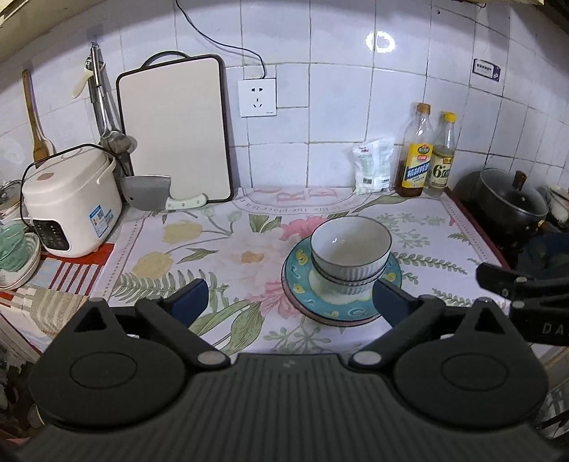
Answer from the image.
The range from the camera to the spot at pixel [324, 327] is 39.5 cm.
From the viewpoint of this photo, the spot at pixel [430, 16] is 43.1 cm away.
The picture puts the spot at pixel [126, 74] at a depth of 48.0 cm.
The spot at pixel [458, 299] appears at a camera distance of 41.4 cm.
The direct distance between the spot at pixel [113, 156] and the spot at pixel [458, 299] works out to 84.4 cm.
